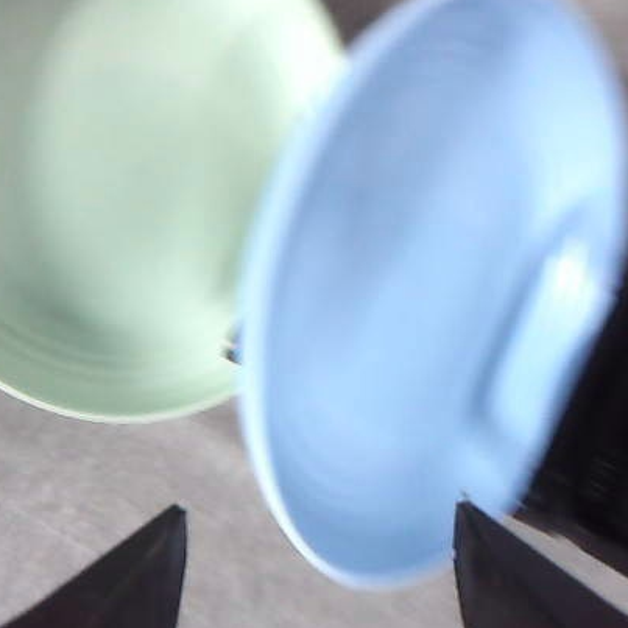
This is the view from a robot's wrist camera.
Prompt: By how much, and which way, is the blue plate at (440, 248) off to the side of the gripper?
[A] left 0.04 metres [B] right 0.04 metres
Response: B

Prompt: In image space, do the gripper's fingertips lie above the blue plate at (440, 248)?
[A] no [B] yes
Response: A

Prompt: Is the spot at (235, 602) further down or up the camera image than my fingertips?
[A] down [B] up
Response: A

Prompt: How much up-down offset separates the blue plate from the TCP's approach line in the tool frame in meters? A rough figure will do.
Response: up 0.02 metres

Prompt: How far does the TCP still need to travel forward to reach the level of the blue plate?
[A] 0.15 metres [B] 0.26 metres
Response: A

